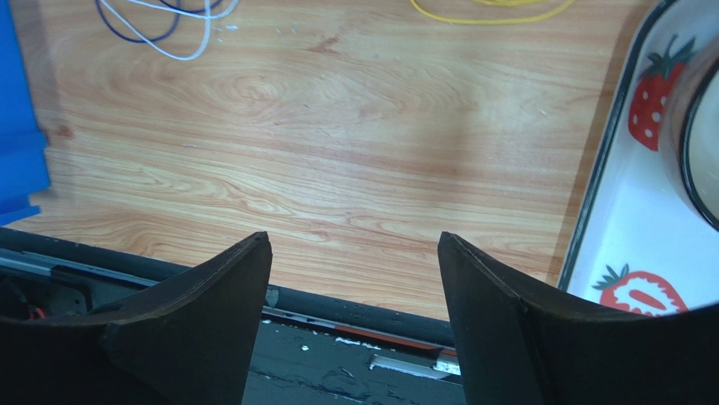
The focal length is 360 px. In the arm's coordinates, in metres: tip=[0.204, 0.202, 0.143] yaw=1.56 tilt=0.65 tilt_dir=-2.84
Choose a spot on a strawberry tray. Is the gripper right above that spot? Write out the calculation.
Strawberry tray: pixel (640, 268)
Going straight down, the gripper lands at: (396, 178)
Gap right in the image ≈ 0.170 m
Gap up in the image ≈ -0.055 m
Image right, in the arm's axes = (cos(yaw), sin(yaw)) = (cos(1.56), sin(1.56)) = (0.011, 1.000)
Image up, in the arm's axes = (-sin(yaw), cos(yaw)) = (-1.000, 0.011)
Move = gap right × image right + gap up × image up = 0.170 × (0.011, 1.000) + (-0.055) × (-1.000, 0.011) = (0.057, 0.169) m
Target = tip + move = (0.204, 0.202) + (0.057, 0.169) = (0.261, 0.371) m
Length of the move = √(0.057² + 0.169²) = 0.178 m
Lined up (within 0.02 m)? 0.178 ≥ 0.02, so no
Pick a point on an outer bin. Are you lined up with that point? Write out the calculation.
Outer bin: pixel (23, 169)
Going straight down, the gripper lands at: (396, 178)
Gap right in the image ≈ -0.338 m
Gap up in the image ≈ 0.001 m
Image right, in the arm's axes = (cos(yaw), sin(yaw)) = (cos(1.56), sin(1.56)) = (0.011, 1.000)
Image up, in the arm's axes = (-sin(yaw), cos(yaw)) = (-1.000, 0.011)
Move = gap right × image right + gap up × image up = -0.338 × (0.011, 1.000) + 0.001 × (-1.000, 0.011) = (-0.005, -0.338) m
Target = tip + move = (0.204, 0.202) + (-0.005, -0.338) = (0.199, -0.136) m
Length of the move = √((-0.005)² + (-0.338)²) = 0.338 m
Lined up (within 0.02 m)? 0.338 ≥ 0.02, so no
